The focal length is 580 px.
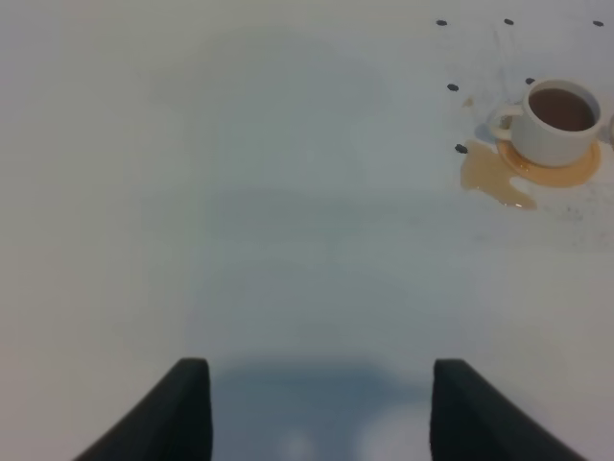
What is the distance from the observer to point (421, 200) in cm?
37.6

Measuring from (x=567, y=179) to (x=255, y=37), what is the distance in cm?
26.0

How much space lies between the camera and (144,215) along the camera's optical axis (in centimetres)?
36.8

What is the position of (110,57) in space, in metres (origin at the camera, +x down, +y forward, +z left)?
(-0.133, 0.461, 0.153)

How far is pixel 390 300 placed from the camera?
0.332 metres

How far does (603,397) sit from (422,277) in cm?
11.0

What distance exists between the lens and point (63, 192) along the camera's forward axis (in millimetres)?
379

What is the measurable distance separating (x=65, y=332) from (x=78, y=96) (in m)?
0.194

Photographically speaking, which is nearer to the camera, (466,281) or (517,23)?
(466,281)

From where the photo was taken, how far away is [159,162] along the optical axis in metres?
0.395

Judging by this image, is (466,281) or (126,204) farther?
(126,204)

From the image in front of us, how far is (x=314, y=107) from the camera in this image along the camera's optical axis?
1.403 ft

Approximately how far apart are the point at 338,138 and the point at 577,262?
0.172 metres

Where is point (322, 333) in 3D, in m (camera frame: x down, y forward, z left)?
(0.058, 0.320, -0.009)

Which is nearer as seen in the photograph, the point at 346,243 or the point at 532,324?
the point at 532,324

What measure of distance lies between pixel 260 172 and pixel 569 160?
202 millimetres

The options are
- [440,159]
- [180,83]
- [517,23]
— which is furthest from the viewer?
[517,23]

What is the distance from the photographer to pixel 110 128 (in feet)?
1.359

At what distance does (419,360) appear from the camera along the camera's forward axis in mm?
311

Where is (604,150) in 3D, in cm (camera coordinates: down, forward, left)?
(-5.3, 40.5, -20.5)

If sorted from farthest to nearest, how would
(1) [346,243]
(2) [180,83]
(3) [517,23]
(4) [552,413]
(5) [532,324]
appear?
(3) [517,23] > (2) [180,83] > (1) [346,243] > (5) [532,324] > (4) [552,413]

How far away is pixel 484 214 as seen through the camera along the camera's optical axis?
0.369 m

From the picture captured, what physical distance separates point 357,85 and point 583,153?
0.164 m
